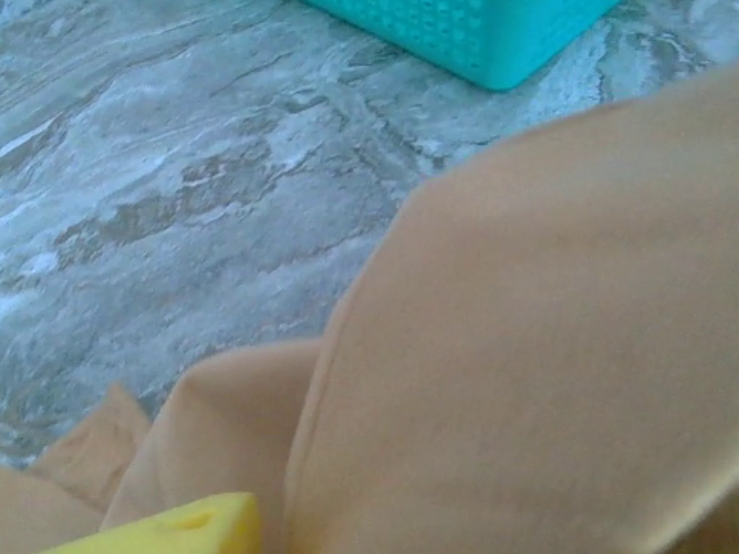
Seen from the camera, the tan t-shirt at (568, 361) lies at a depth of 2.5 inches.
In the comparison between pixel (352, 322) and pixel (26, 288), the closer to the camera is pixel (352, 322).
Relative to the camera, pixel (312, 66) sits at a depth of 14.6 inches.
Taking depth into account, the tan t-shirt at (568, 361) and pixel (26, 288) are 10.6 inches apart.
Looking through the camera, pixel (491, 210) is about 3.4 inches away.
